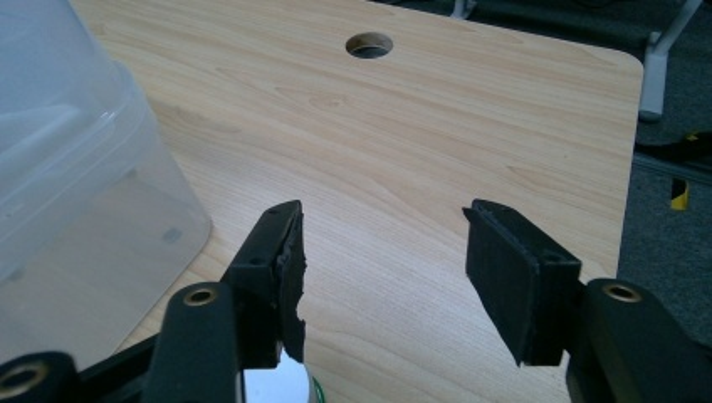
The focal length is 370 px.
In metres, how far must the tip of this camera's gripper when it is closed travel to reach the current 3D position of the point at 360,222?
0.140

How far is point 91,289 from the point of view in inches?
7.02

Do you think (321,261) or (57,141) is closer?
(57,141)

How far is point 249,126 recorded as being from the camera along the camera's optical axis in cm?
31.6

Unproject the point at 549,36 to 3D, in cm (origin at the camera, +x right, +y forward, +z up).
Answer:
(81.0, 151.0, 68.9)

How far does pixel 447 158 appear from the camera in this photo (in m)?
0.282

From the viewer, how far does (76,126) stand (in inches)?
5.80

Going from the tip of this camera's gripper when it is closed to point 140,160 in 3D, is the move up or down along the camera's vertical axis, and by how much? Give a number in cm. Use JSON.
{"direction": "up", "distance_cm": 2.6}

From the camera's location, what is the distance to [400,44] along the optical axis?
37.8cm

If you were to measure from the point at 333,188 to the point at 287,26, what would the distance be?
243 millimetres

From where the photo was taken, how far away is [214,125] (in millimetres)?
319

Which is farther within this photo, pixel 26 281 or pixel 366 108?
pixel 366 108

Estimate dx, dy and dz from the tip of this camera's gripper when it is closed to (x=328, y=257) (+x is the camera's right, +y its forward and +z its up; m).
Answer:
(-0.026, 0.125, -0.030)

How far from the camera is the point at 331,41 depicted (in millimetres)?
387

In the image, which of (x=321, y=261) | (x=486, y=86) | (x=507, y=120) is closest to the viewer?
(x=321, y=261)

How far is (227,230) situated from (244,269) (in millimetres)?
196

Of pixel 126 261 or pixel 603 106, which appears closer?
pixel 126 261

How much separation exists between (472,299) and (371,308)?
0.060m

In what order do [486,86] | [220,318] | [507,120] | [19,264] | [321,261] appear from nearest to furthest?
[220,318] < [19,264] < [321,261] < [507,120] < [486,86]

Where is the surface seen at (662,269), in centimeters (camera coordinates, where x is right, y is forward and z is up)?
(77.7, 91.6, -17.2)

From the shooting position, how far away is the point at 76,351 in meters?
0.184

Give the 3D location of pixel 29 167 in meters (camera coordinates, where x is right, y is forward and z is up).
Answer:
(-0.123, 0.137, 0.013)

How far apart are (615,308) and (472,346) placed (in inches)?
6.03

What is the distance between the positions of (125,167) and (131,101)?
0.030m

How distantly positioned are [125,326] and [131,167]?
0.325 ft

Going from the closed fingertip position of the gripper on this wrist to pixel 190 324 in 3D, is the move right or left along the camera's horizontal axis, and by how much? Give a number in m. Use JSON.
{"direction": "left", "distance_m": 0.035}

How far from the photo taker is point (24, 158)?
13.5 centimetres
